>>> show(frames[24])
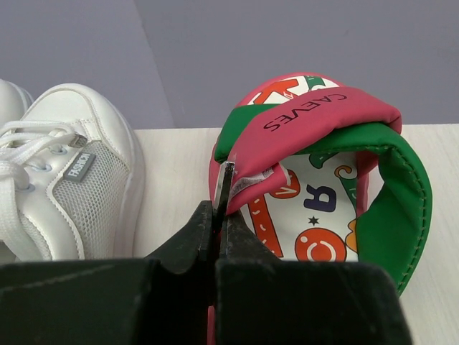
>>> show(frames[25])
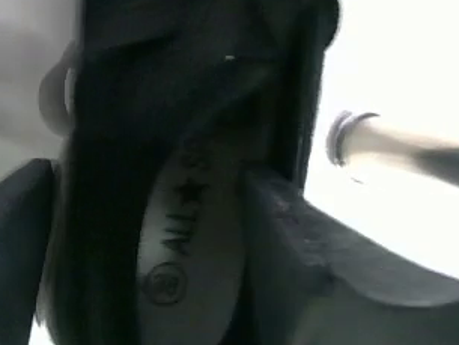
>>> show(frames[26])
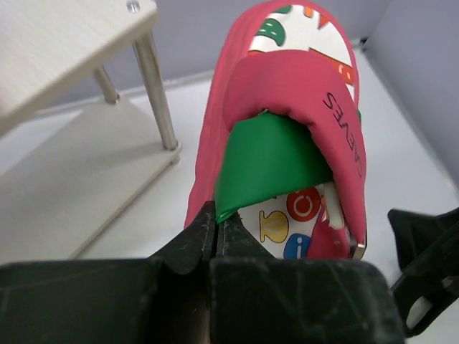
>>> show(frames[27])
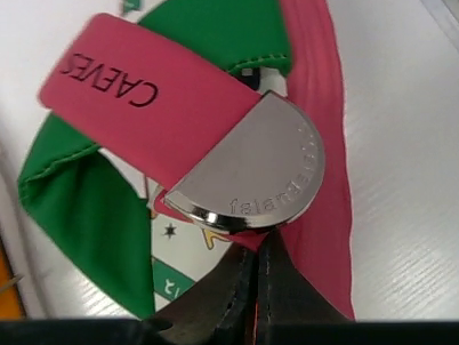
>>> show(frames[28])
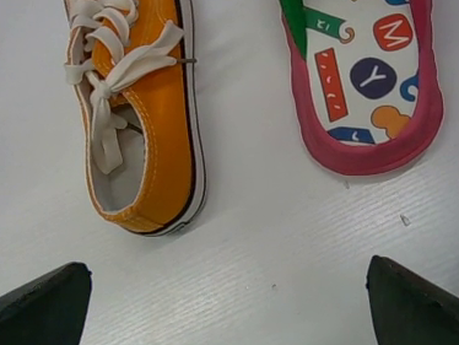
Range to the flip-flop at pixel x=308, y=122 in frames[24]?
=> It's about 11.2 cm away.
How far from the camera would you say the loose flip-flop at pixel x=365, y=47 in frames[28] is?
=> About 28.5 cm from the camera.
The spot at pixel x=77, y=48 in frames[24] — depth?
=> Roughly 41.2 cm.
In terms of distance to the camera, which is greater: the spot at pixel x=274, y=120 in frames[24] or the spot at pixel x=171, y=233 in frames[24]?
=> I think the spot at pixel x=171, y=233 in frames[24].
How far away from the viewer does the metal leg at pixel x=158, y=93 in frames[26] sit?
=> I'd estimate 37.5 cm.
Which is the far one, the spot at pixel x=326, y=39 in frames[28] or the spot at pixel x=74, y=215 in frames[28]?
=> It's the spot at pixel x=74, y=215 in frames[28].
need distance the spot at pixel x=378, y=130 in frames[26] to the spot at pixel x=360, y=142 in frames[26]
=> Around 58.9 cm.
